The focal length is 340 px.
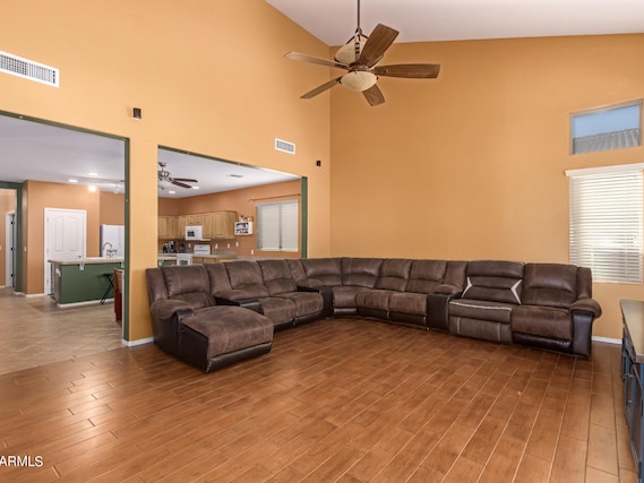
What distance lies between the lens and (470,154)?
17.5ft

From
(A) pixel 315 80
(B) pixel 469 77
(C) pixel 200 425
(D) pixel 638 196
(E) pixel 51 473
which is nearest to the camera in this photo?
(E) pixel 51 473

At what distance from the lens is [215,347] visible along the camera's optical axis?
314 centimetres

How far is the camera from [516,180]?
4.93m

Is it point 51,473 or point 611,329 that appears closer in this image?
point 51,473

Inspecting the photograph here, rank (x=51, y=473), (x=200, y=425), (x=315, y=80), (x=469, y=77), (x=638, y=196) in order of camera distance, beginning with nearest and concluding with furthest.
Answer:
(x=51, y=473) → (x=200, y=425) → (x=638, y=196) → (x=469, y=77) → (x=315, y=80)

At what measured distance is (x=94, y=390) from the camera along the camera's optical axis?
2826 millimetres

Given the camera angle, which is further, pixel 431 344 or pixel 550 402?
pixel 431 344

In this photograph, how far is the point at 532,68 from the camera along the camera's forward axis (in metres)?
4.80

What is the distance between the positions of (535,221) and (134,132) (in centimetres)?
536

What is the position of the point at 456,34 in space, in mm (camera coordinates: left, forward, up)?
(-2077, 5210, 3188)

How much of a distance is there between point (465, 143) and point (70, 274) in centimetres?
751

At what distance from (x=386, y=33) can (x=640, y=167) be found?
356 centimetres

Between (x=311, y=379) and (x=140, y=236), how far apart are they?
264 cm

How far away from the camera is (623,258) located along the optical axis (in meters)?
4.18

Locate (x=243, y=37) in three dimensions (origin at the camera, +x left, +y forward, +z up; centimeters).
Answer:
(120, 525, 314)

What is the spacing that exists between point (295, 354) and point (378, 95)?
3120mm

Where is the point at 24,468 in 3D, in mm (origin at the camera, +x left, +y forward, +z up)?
(1611, 1862, -1233)

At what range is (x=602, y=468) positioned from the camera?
1.85m

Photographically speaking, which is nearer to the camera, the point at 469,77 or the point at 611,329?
the point at 611,329

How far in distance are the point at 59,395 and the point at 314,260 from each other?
3.95m

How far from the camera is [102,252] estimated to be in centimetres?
936

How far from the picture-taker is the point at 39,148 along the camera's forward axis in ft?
18.4
